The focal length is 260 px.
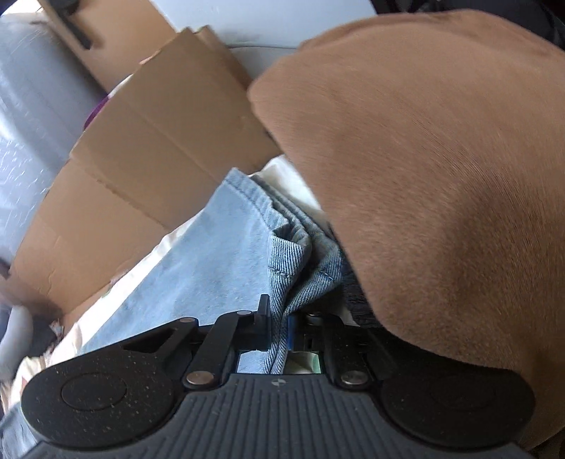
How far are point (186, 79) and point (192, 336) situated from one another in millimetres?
253

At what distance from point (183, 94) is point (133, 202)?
0.149 meters

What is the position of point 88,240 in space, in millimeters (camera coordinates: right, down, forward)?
(-296, -4, 309)

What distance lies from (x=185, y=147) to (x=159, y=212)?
94 mm

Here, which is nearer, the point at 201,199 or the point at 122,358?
the point at 122,358

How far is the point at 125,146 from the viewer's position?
241 mm

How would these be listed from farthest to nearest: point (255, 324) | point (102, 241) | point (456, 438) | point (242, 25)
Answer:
1. point (102, 241)
2. point (242, 25)
3. point (255, 324)
4. point (456, 438)

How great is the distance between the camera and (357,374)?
58 millimetres

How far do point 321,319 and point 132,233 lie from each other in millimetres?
321

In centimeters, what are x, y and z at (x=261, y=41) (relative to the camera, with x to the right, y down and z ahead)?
(-3.0, -23.1, 23.4)

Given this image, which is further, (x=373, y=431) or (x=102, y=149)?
(x=102, y=149)

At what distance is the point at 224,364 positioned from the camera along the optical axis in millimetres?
62

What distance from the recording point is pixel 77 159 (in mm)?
226

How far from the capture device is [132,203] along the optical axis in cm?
29.2

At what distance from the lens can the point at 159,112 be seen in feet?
0.756

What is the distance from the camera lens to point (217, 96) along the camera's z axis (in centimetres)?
24.2

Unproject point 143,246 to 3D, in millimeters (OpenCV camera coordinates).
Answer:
(-204, 4, 335)

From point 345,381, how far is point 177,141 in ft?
0.942

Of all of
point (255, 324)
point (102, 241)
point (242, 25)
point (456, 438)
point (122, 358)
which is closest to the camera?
point (456, 438)

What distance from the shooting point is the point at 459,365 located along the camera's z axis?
0.177 ft

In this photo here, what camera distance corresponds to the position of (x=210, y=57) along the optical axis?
0.211 metres

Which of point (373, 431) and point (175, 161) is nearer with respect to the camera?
point (373, 431)

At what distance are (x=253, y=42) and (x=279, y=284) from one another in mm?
277
